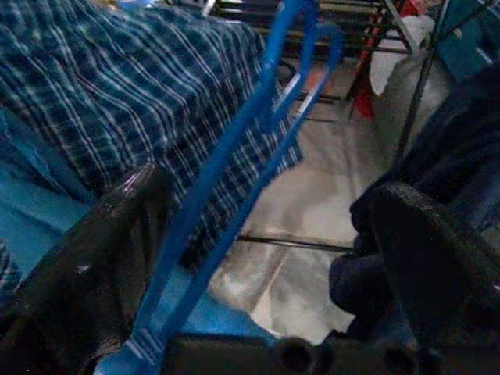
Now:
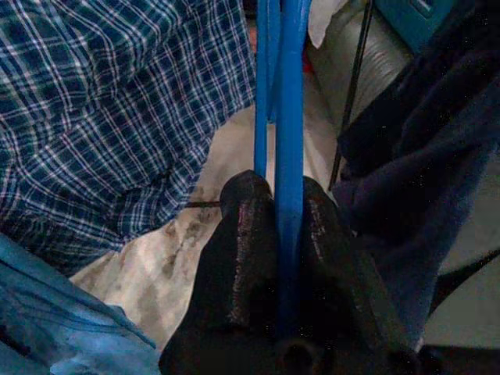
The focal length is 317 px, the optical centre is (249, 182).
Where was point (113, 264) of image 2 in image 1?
hidden
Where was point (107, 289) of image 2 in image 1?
hidden
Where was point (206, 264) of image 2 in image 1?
on the gripper
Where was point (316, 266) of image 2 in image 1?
on the gripper
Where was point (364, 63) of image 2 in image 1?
[422, 117]
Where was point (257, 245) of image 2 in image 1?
on the gripper
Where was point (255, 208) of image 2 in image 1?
on the gripper
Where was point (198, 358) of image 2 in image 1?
on the gripper
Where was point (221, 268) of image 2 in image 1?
on the gripper
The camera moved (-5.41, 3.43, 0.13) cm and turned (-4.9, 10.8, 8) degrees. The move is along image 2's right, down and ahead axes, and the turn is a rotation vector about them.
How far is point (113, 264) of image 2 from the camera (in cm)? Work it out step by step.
Match in image 1: hidden, so can't triangulate
Depth by eye ~ 81.3 cm
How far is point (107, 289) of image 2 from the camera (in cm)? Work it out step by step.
Match in image 1: hidden, so can't triangulate
Depth by eye ~ 77.4 cm
